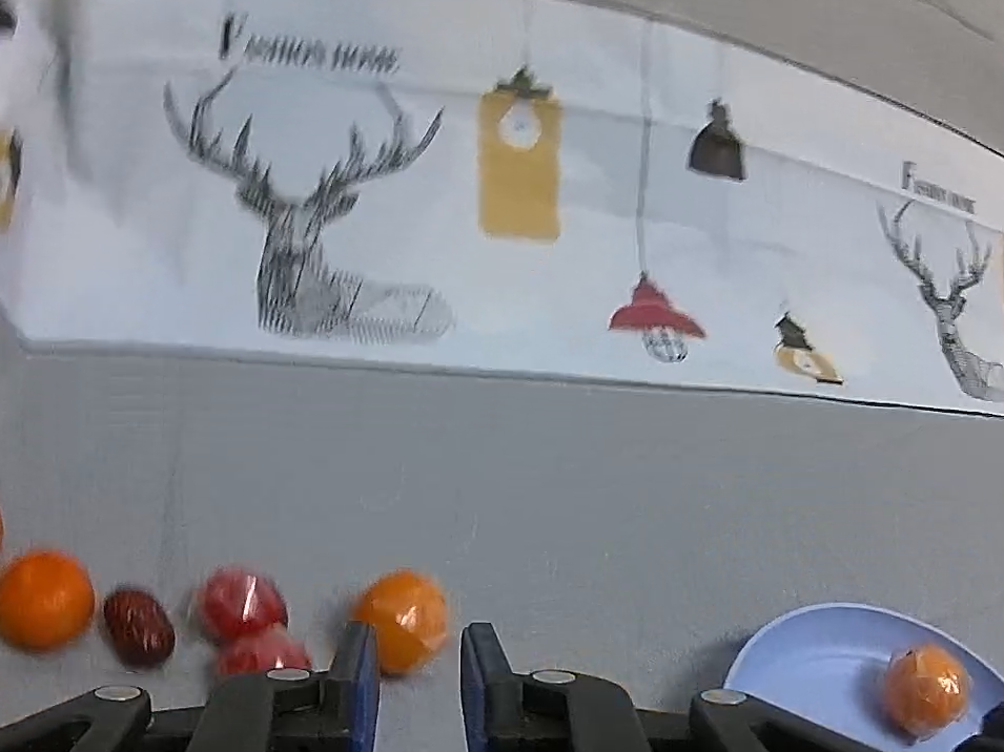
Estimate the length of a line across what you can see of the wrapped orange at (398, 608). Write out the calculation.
Real size ~ 3.5 cm
Endpoints: (381, 577), (427, 661)
Size in pixels = sqrt((427 - 381)**2 + (661 - 577)**2) = 96 px
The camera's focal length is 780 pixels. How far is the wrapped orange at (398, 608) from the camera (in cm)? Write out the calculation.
Depth = focal length * real size / size in pixels = 780 * 3.5 / 96 = 28.4 cm
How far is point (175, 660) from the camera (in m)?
0.267
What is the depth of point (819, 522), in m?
0.414
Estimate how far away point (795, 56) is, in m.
0.562
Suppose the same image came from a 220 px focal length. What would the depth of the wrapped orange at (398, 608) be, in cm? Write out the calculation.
Depth = focal length * real size / size in pixels = 220 * 3.5 / 96 = 8.0 cm
